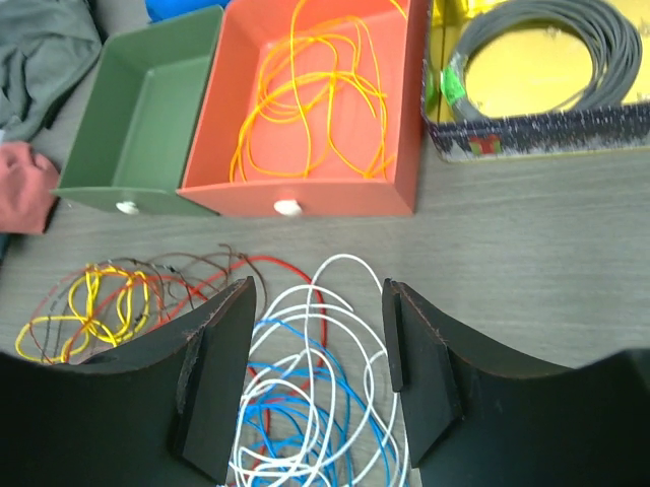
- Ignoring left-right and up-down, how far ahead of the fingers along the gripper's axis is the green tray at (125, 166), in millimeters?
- About 291 mm.
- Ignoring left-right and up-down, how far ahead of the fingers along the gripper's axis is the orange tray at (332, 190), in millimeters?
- About 119 mm.
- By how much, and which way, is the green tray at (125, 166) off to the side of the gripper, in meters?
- Left 0.240 m.
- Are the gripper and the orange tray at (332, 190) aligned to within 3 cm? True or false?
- False.
